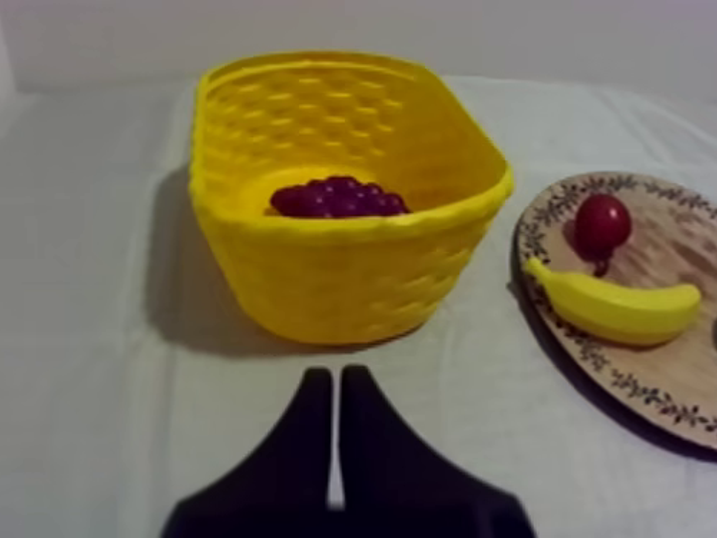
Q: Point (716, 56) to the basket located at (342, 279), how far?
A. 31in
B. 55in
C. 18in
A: A
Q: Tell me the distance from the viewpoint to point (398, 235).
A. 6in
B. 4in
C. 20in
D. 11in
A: D
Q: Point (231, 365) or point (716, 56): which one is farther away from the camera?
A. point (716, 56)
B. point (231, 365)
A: A
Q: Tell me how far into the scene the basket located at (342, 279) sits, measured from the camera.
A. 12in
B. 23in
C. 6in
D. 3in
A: A
